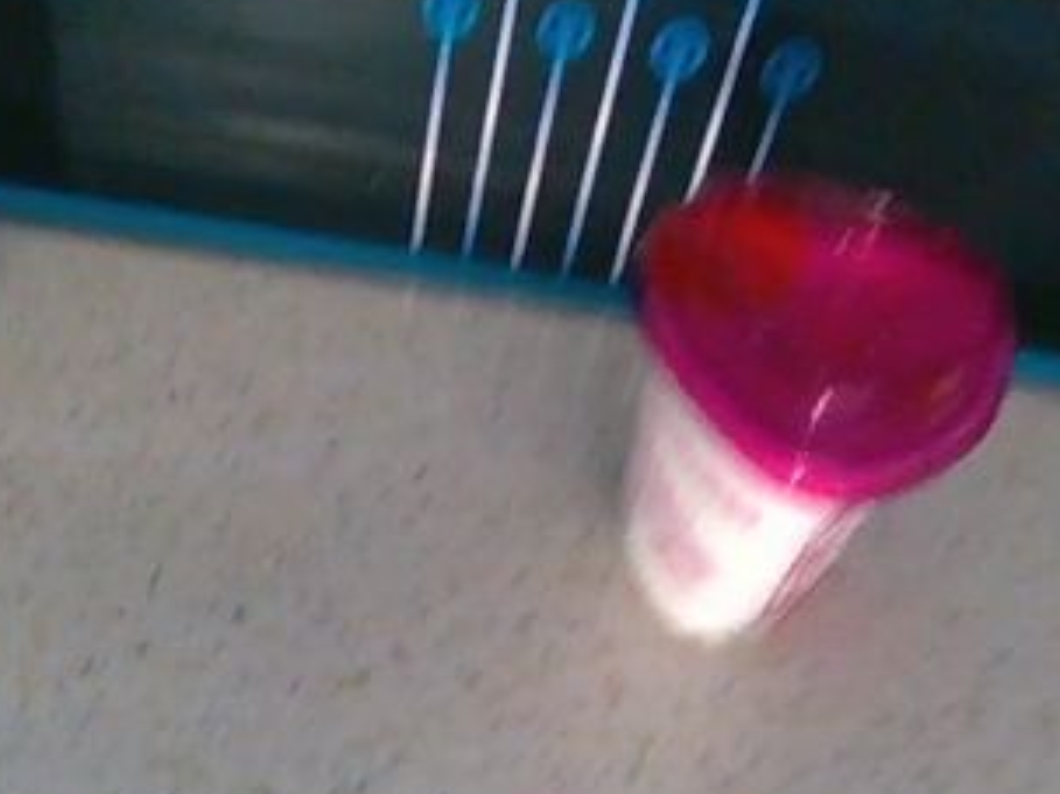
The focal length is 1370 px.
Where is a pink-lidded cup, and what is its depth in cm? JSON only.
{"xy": [809, 386], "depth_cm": 31.1}
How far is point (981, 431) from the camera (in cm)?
32.2
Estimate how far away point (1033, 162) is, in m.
0.455
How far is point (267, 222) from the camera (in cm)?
48.9
